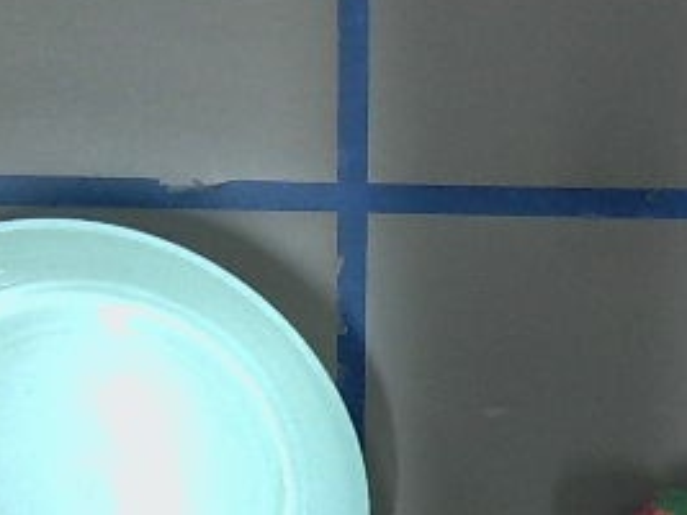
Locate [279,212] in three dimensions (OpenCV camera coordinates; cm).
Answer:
(-2.1, -1.5, 41.1)

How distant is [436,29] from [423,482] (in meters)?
0.155

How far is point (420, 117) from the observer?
402 millimetres

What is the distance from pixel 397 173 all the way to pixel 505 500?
122 millimetres

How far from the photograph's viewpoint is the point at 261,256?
1.356ft

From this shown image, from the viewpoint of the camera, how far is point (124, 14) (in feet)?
1.327

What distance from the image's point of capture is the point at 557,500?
0.419 meters

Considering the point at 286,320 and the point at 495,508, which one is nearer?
the point at 286,320

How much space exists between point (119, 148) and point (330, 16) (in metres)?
0.082

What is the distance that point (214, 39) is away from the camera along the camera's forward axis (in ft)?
1.324

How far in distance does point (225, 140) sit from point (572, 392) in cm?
14.5

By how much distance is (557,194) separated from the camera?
0.402 meters

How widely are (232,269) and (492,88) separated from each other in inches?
4.17

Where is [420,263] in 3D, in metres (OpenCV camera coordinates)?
(0.026, 0.002, 0.410)

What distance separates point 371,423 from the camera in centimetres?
42.0

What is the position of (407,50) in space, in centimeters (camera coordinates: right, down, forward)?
(2.1, -6.7, 39.9)

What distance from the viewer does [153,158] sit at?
0.411 metres

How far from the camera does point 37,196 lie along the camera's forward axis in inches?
16.39

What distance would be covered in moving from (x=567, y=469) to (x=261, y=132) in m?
0.157

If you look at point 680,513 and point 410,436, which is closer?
point 680,513
